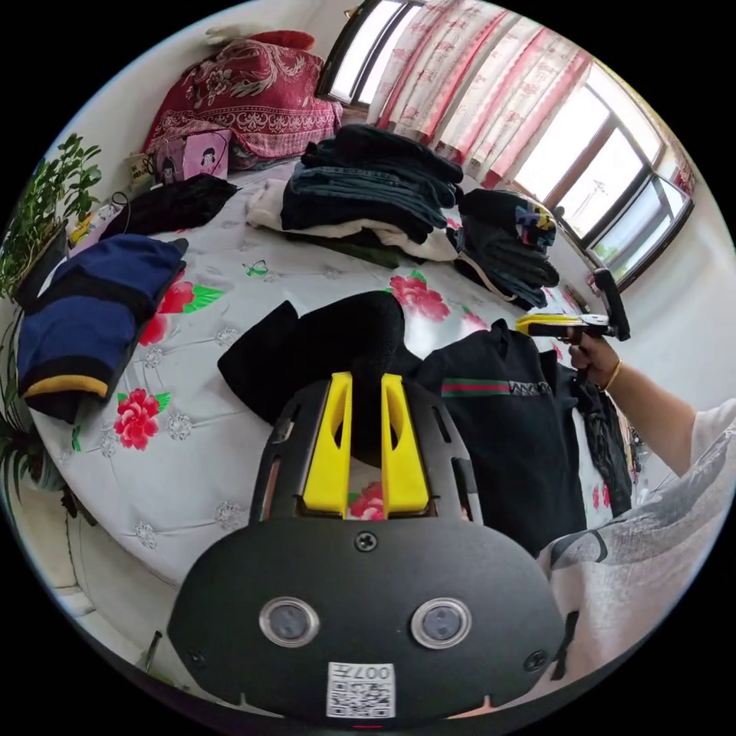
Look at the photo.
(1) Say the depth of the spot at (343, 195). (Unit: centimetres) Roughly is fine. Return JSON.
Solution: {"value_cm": 29}
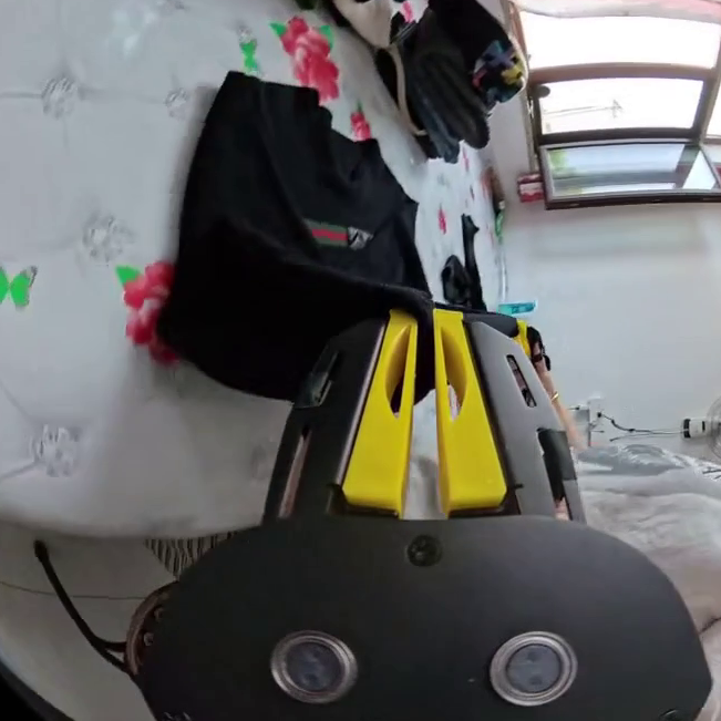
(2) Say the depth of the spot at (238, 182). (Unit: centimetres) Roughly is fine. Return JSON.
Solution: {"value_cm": 22}
